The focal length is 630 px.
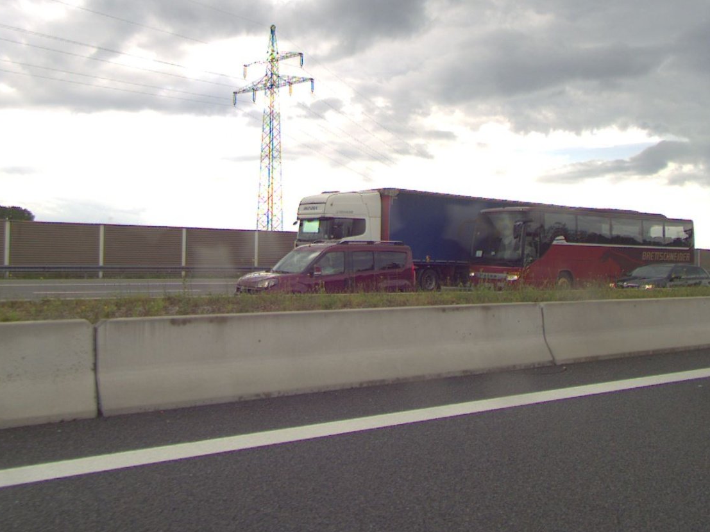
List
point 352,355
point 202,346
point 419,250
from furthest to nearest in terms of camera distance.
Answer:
1. point 419,250
2. point 352,355
3. point 202,346

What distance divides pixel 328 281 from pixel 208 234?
2550 centimetres

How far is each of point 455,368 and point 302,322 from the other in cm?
213

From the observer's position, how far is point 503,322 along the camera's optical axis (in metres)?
8.54

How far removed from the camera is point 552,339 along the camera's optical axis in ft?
29.6

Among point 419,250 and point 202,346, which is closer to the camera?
point 202,346

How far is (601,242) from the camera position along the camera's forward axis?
2697cm

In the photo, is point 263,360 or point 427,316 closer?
point 263,360

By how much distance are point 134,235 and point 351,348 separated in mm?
31711

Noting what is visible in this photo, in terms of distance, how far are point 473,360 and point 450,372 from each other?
16.7 inches

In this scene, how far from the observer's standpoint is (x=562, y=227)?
25.8m

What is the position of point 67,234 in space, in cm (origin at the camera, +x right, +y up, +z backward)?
(-1601, 165, -3366)

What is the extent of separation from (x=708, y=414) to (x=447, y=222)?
69.3 ft

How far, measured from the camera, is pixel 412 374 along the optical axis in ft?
24.2

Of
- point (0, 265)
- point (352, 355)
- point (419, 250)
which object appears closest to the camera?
point (352, 355)

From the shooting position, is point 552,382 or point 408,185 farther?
point 408,185

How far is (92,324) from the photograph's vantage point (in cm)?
538

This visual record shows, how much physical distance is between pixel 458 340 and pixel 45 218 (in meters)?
31.0

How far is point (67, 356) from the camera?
5253 mm

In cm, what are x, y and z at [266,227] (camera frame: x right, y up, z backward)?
(-588, 240, -4114)

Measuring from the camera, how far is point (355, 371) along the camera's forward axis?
6962 mm

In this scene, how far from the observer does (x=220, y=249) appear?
3933 cm

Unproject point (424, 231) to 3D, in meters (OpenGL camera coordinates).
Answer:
(2.76, 1.38, -25.99)
